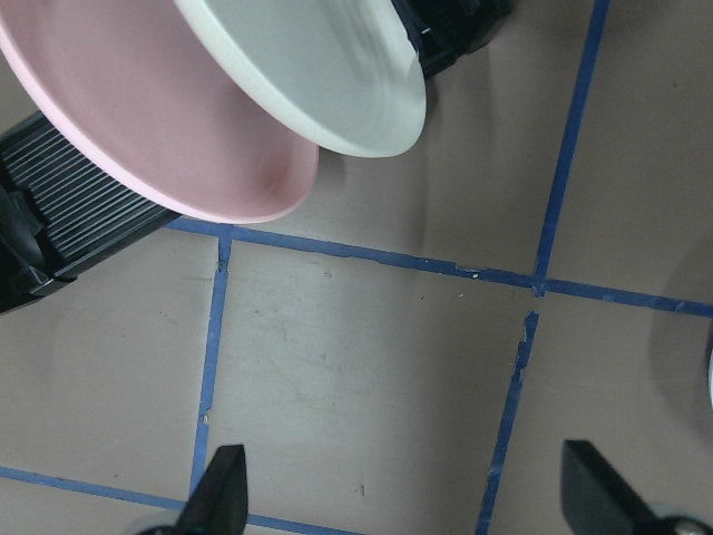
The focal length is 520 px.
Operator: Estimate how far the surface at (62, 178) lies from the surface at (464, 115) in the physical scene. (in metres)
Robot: Around 0.288 metres, point to point.
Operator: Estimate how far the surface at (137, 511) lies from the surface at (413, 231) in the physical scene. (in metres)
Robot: Around 0.331 metres, point to point.
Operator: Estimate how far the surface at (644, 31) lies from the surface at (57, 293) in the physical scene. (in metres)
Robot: Around 0.468 metres, point to point.
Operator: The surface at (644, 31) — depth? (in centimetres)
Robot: 34.9 centimetres from the camera.
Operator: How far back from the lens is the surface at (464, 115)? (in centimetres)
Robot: Somewhere near 36.7 centimetres.
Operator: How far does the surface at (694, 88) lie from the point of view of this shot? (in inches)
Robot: 14.0 inches.
